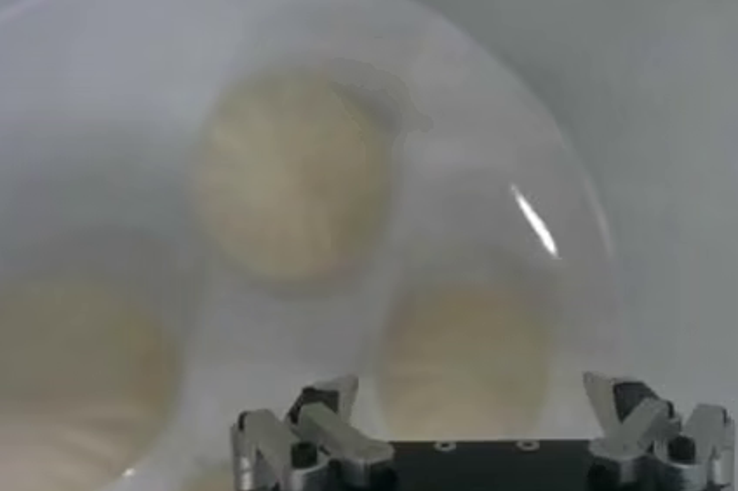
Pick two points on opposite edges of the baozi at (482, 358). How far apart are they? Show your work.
Real span ≈ 8.1 cm
Opposite edges: (382, 362), (549, 356)
Apparent span = √((549 − 382)² + (362 − 356)²) = 167 px
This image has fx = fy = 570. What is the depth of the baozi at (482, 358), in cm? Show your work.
Distance = focal length × real span / apparent span = 570 × 8.1 / 167 = 27.6 cm
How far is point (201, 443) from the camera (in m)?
0.232
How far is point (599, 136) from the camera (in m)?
0.287
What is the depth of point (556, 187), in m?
0.276
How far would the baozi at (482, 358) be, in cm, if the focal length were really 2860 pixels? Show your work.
Distance = focal length × real span / apparent span = 2860 × 8.1 / 167 = 138.7 cm
